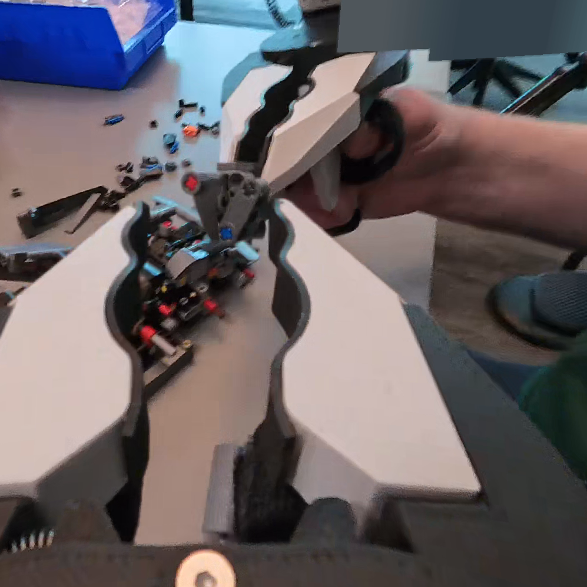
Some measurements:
Operator: Which is closest to the camera between the spot at (420, 169) and the spot at (514, 282)?
Robot: the spot at (420, 169)
Operator: Which is closest to the camera between the spot at (30, 182) and the spot at (252, 378)?
Robot: the spot at (252, 378)
Operator: Which is closest to the camera between the spot at (67, 465) and the spot at (264, 24)?
Robot: the spot at (67, 465)
Operator: Estimate depth: the spot at (195, 584). Roughly is fine. Say it as you would aloud.
Robot: fifty-three millimetres
Operator: Q: distance between the spot at (264, 24) and the spot at (514, 282)? Roughly is fine. Say it as you would aloud.
Robot: two thousand three hundred seventy-one millimetres
Operator: Any idea how far the spot at (30, 182) is from the spot at (67, 465)? Roughly is fine. Say it as you would aloud.
Robot: four hundred thirty-five millimetres
